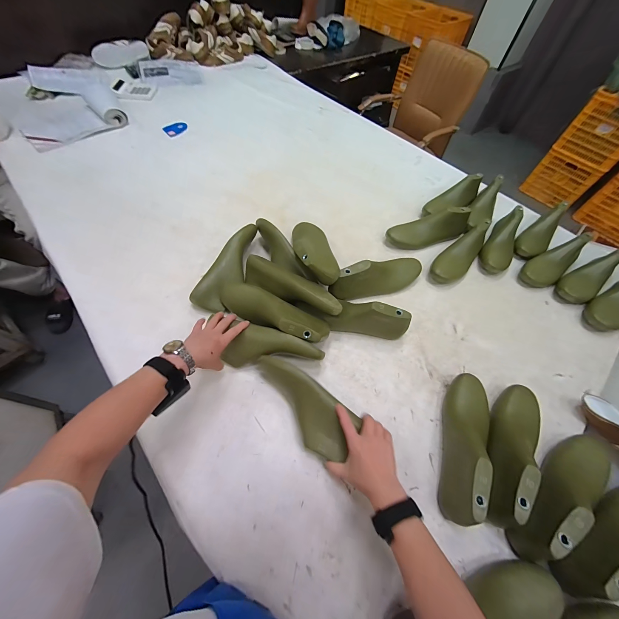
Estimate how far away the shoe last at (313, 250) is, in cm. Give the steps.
Edge pixels: (299, 223), (330, 285)
Real size ≈ 17.9 cm
Size in pixels = √((330 − 299)² + (285 − 223)²) = 69 px
Focal length ≈ 260 px
Distance from the camera = focal length × real size ÷ size in pixels = 260 × 17.9 ÷ 69 = 67.4 cm
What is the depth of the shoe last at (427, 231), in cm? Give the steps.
Edge pixels: (386, 240), (470, 213)
Real size ≈ 26.7 cm
Size in pixels = √((470 − 386)² + (240 − 213)²) = 88 px
Distance from the camera = focal length × real size ÷ size in pixels = 260 × 26.7 ÷ 88 = 78.9 cm
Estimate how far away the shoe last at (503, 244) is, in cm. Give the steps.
Edge pixels: (520, 206), (487, 273)
Real size ≈ 22.7 cm
Size in pixels = √((520 − 487)² + (273 − 206)²) = 75 px
Distance from the camera = focal length × real size ÷ size in pixels = 260 × 22.7 ÷ 75 = 78.7 cm
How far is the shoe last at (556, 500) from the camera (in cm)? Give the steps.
Edge pixels: (597, 437), (531, 561)
Real size ≈ 23.8 cm
Size in pixels = √((597 − 531)² + (561 − 437)²) = 140 px
Distance from the camera = focal length × real size ÷ size in pixels = 260 × 23.8 ÷ 140 = 44.2 cm
